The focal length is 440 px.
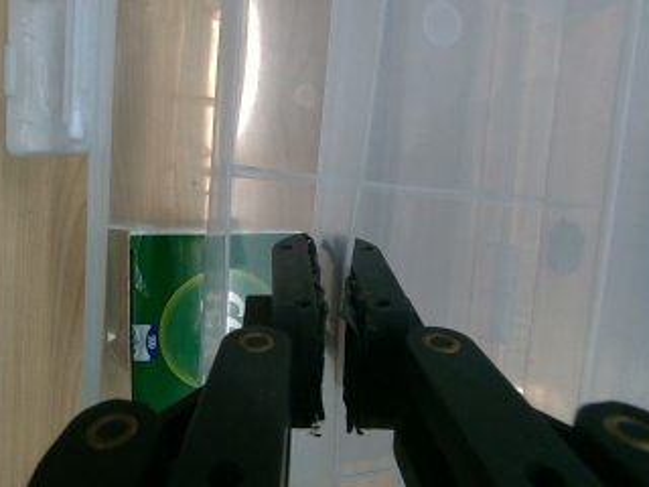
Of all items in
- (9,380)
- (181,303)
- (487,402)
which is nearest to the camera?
(487,402)

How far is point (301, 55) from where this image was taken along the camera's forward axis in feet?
0.908

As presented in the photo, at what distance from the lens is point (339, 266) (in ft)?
0.332

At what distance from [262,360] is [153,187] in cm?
20.4

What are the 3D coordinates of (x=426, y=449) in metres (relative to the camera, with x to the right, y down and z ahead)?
(0.015, 0.031, 0.067)

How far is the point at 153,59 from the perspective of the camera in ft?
0.780

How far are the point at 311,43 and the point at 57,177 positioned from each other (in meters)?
0.172

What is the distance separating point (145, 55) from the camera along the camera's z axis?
23.6 cm

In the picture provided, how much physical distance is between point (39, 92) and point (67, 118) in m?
0.044

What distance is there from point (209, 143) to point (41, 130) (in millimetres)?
103

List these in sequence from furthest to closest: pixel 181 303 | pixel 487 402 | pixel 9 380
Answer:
pixel 9 380 → pixel 181 303 → pixel 487 402

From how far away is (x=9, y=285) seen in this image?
0.703 feet

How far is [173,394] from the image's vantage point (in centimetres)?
17.9

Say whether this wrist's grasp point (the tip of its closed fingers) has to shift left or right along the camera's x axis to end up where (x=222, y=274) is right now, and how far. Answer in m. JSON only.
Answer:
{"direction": "left", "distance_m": 0.042}

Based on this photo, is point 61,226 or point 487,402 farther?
point 61,226

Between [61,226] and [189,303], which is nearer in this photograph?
[189,303]

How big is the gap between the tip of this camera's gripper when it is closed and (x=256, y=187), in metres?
0.161

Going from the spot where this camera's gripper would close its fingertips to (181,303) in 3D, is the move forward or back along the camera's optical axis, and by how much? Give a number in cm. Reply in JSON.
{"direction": "forward", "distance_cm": 6.4}

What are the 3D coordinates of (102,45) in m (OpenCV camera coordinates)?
(-0.076, -0.068, 0.143)

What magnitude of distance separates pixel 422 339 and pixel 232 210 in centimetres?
19.9

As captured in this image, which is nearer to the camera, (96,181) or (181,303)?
(181,303)

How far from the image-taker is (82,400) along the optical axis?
235mm

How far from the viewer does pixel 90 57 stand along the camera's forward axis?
141 mm

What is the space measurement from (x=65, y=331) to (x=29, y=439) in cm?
6.1

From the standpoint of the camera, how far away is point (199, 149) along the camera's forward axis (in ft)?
0.832

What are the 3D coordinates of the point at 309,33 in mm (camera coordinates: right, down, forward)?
(-10, -133, 278)

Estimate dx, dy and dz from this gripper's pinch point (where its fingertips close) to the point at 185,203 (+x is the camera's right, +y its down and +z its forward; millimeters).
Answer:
(-80, -30, 140)
